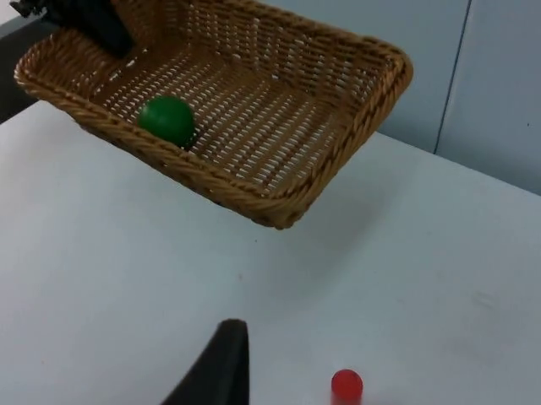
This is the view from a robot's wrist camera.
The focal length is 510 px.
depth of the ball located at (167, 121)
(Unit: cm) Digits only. 42.9
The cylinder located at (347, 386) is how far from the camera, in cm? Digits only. 47.0
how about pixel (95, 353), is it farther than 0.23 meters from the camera yes
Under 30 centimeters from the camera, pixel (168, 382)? no
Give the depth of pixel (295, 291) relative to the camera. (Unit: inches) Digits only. 24.1
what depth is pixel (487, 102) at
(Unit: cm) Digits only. 70.0
